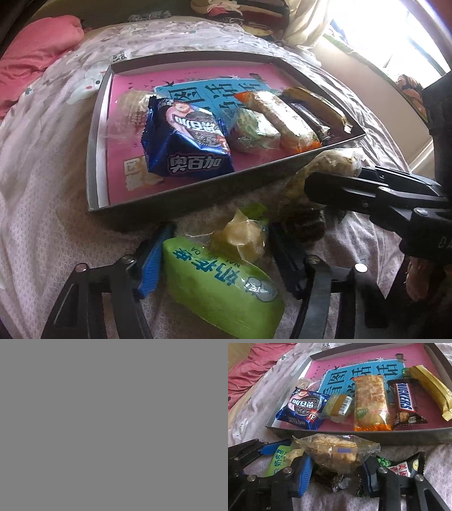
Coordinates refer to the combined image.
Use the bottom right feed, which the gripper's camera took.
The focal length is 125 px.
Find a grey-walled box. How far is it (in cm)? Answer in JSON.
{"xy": [398, 435], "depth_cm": 10.5}
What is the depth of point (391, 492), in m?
0.054
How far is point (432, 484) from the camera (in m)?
0.084
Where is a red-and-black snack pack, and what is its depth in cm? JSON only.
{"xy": [404, 467], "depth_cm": 9.8}
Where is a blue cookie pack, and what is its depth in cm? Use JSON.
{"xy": [304, 410], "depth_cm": 17.5}
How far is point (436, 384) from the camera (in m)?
0.105
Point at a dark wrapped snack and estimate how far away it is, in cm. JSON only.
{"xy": [332, 479], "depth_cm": 11.8}
